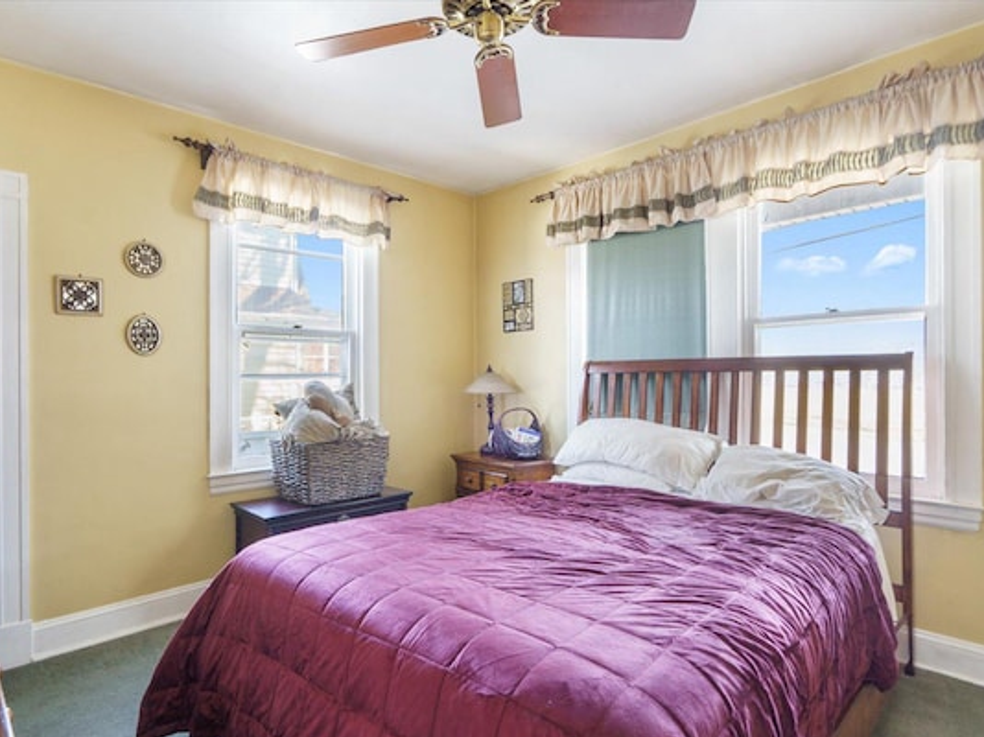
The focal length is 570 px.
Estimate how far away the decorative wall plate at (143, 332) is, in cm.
283.2
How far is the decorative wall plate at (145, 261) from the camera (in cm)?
282.6
